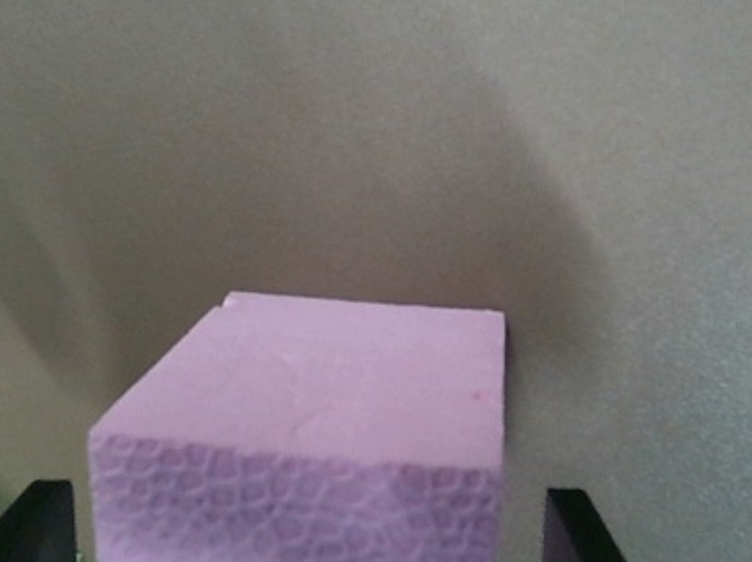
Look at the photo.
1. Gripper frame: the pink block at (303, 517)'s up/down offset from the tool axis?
up by 0.025 meters
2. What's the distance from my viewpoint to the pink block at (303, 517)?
roughly 0.113 meters
